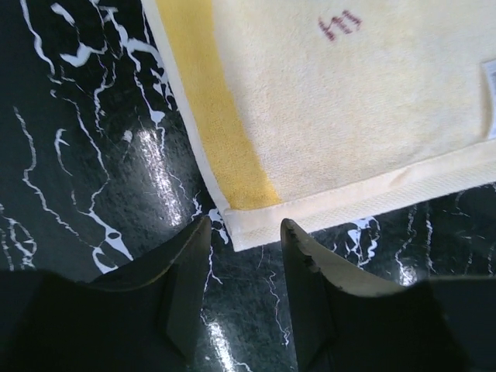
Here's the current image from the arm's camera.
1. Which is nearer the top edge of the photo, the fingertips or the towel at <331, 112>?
the towel at <331, 112>
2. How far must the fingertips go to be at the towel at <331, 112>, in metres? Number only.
0.083
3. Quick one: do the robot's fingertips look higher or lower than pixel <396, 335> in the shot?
higher
